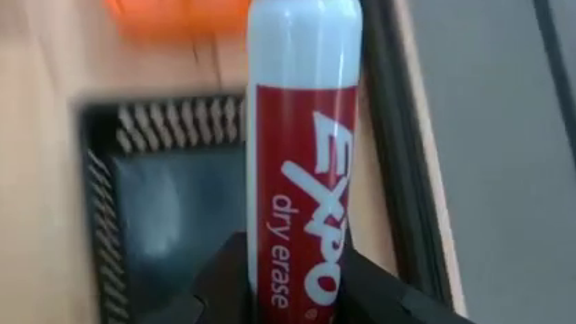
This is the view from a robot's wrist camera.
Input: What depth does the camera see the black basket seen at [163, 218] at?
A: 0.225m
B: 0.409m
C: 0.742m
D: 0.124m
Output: A
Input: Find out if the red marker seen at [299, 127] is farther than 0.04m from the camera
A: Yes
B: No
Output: A
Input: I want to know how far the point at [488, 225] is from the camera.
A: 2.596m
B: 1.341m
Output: B
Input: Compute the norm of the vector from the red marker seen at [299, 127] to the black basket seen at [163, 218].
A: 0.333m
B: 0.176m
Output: B
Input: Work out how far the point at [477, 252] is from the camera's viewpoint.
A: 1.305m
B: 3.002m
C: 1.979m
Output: A
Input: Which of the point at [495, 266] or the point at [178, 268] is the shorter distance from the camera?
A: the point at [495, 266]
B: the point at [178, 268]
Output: B
